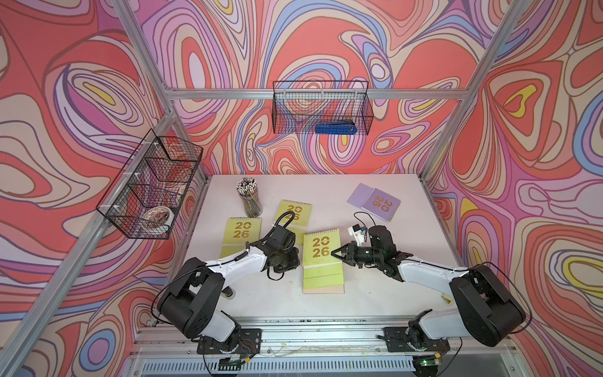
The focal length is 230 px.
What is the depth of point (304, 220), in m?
1.04
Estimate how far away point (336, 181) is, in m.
1.25
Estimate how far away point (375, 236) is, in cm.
70.8
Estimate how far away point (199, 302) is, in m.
0.44
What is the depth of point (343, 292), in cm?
84.4
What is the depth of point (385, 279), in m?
0.89
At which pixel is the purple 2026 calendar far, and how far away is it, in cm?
(374, 201), 110.2 cm
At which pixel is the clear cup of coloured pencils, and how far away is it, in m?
(247, 188), 0.927 m
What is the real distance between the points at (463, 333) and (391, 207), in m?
0.64
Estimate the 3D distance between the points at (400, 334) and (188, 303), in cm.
66.9
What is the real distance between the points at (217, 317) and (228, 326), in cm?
9.6
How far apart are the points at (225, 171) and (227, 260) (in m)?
0.81
